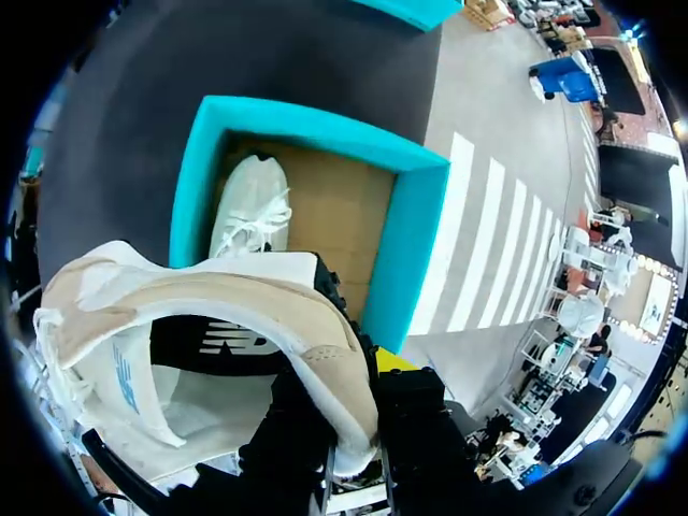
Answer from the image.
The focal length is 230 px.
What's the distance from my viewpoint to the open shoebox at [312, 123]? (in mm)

209 mm

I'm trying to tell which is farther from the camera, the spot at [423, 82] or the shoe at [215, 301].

The spot at [423, 82]

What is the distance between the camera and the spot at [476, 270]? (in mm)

1664 mm

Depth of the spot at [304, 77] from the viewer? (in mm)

276 mm

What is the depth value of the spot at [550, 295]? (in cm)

256.1 cm

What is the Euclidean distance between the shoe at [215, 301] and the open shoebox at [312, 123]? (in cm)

22.1 cm

